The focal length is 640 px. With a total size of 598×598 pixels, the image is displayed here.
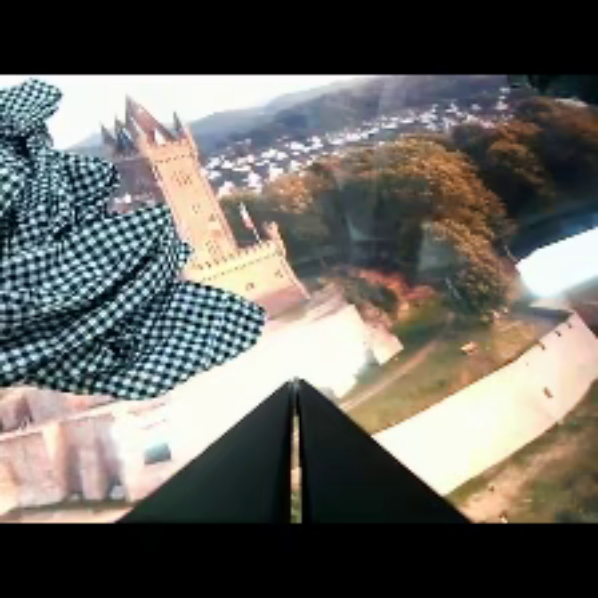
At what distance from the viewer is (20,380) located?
53.5cm

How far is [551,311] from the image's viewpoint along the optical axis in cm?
57.5

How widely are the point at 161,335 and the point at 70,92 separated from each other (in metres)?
0.32

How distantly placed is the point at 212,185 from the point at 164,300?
15.1 cm

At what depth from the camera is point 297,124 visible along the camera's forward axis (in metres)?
0.73

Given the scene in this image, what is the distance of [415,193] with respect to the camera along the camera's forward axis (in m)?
0.66

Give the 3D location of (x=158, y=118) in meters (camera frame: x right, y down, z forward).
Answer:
(-0.133, -0.212, 0.712)

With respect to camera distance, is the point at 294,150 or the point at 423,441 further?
the point at 294,150

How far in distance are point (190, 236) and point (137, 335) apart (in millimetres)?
121

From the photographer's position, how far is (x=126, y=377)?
0.56 m

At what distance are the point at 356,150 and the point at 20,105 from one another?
1.169 feet

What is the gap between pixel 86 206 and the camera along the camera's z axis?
61.6cm

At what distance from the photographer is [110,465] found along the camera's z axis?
516 millimetres

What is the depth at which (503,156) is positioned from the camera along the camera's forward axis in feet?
2.25

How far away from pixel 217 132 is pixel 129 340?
0.28 meters

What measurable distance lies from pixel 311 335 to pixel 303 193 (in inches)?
6.76

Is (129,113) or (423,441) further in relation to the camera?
(129,113)

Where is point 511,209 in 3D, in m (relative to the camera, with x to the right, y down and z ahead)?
(0.235, -0.101, 0.648)

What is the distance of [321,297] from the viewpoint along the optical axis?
61.0 cm

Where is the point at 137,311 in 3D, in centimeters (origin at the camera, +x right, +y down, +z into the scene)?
(-12.7, 0.1, 57.4)
